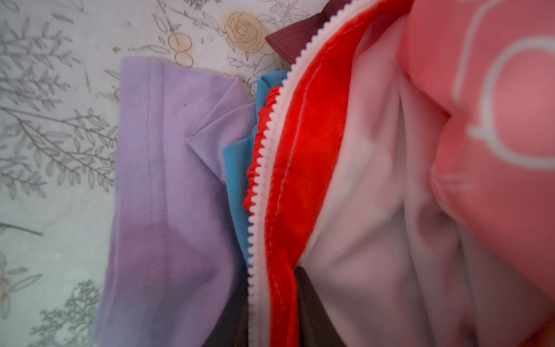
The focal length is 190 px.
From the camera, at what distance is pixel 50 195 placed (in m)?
0.088

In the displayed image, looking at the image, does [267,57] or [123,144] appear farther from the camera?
[267,57]

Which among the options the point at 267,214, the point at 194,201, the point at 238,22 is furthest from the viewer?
the point at 238,22

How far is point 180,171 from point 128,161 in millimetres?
25

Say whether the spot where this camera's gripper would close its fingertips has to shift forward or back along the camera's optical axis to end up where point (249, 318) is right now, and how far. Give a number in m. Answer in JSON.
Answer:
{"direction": "back", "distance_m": 0.023}

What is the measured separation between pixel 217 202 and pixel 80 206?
0.062 metres

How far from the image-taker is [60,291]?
0.085m

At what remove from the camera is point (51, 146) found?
9.0cm

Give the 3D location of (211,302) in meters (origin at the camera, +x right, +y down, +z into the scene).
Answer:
(-0.032, 0.063, 0.099)

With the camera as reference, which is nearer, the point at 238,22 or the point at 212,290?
the point at 212,290

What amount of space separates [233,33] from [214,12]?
0.016 metres

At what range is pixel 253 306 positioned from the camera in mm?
71

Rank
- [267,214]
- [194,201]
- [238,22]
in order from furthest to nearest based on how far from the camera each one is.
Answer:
[238,22] > [194,201] > [267,214]

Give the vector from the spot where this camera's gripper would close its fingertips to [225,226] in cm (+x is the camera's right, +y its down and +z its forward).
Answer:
(-2.5, -2.1, 1.1)

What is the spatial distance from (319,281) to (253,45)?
0.140 m

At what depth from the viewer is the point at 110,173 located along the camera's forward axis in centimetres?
9.6

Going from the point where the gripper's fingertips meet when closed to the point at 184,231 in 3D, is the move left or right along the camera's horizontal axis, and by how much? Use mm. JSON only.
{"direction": "left", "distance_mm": 45}

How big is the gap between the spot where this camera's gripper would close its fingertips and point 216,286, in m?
0.030

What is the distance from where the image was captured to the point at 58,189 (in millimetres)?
89

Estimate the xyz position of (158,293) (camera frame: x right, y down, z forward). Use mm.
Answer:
(-56, 56, 94)

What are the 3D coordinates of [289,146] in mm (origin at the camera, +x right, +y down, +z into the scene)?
(6, -9, 83)

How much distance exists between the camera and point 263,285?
0.236 feet

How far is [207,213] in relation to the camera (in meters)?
0.104

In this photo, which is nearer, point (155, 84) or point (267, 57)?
point (155, 84)

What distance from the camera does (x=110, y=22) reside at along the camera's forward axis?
104 mm

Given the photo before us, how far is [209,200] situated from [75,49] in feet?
0.318
